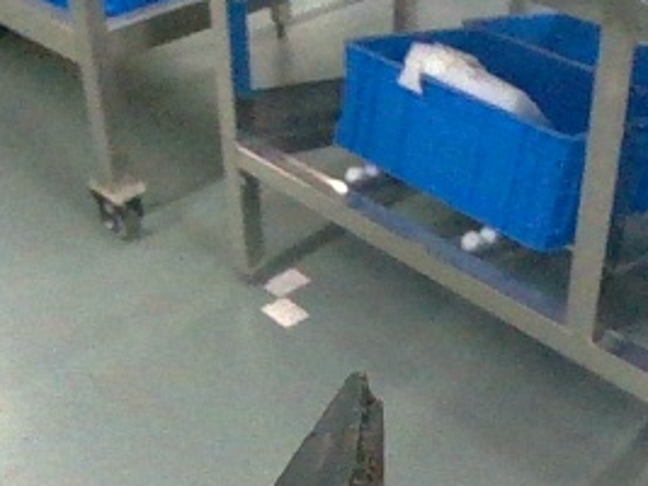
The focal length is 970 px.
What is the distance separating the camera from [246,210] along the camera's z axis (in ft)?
5.251

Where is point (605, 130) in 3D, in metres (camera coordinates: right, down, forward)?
(0.291, -0.116, 0.974)

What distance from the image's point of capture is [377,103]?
141.6 centimetres

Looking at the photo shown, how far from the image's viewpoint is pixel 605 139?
0.981 metres

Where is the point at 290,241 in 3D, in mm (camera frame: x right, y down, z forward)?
(-58, -2, 1780)

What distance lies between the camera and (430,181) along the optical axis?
1.374 m

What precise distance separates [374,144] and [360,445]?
1368 millimetres

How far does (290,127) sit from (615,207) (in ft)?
2.303

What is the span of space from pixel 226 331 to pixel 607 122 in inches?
31.41

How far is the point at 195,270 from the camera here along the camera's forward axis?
1.715m

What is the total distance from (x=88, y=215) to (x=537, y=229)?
952mm

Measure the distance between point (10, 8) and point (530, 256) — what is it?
3.383 feet

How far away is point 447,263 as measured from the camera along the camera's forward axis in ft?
4.115

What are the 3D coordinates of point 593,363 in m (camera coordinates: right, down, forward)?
(0.316, 0.142, 1.118)

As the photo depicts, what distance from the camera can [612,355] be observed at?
3.574 feet

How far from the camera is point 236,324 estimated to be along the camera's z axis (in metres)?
1.596

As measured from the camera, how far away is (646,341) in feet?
4.211

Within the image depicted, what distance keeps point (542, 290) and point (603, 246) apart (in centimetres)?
17.0
